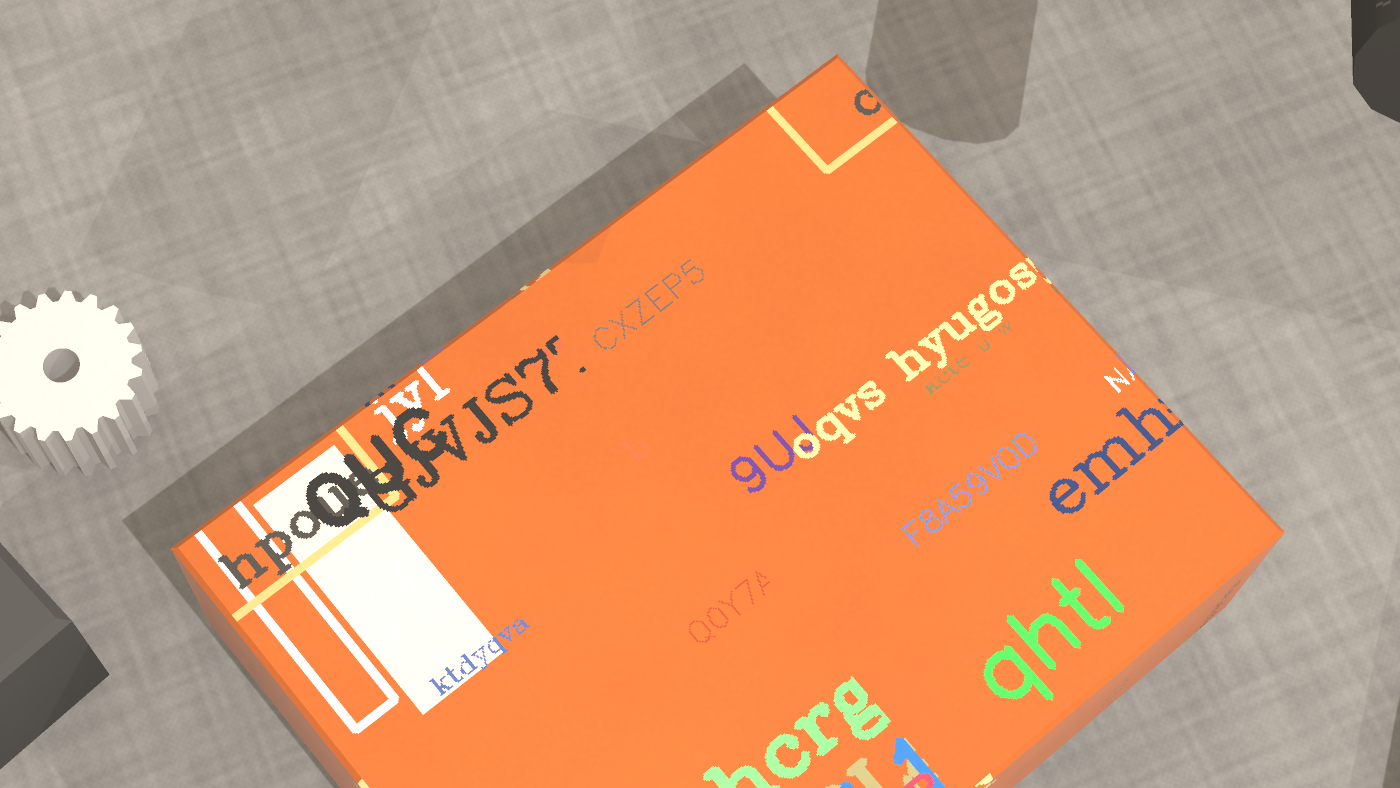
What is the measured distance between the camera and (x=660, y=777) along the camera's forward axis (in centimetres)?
35.2

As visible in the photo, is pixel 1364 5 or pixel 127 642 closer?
pixel 1364 5

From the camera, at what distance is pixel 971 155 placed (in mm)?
429

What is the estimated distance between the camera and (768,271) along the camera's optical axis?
0.377 metres

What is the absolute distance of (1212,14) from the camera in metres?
0.439

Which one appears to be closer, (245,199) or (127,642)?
(127,642)

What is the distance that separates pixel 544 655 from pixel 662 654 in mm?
16

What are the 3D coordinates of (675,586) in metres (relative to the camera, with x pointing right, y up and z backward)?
(-0.003, -0.026, -0.361)

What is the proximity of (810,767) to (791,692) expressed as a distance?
1.0 centimetres

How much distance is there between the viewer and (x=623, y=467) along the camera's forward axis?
0.367m

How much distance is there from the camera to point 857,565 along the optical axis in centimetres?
36.3

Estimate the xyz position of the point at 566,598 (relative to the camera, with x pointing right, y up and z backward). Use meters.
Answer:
(-0.018, -0.027, -0.360)

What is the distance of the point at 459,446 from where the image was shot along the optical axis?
36.7 cm

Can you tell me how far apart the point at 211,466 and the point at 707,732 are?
97 millimetres

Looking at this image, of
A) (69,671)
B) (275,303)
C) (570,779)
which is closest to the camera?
(570,779)

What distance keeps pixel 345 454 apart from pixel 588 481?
33 millimetres

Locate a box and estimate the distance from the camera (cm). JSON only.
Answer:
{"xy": [739, 503], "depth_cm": 36.5}

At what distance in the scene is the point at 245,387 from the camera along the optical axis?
1.348 feet
